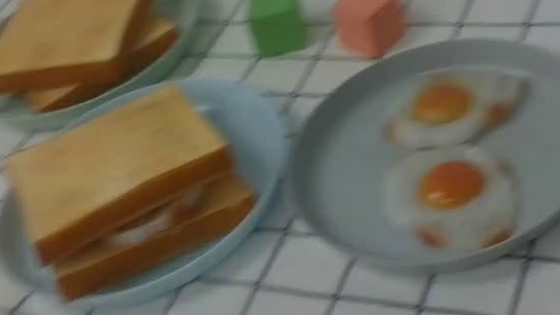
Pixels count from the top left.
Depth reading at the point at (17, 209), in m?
It's about 0.607 m away.

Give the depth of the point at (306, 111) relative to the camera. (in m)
Roughly 0.615 m from the viewpoint.

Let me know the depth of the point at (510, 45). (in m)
I'd say 0.567 m.

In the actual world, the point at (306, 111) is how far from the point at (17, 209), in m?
Close to 0.196 m.

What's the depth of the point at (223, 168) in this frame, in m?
I'd estimate 0.535 m.

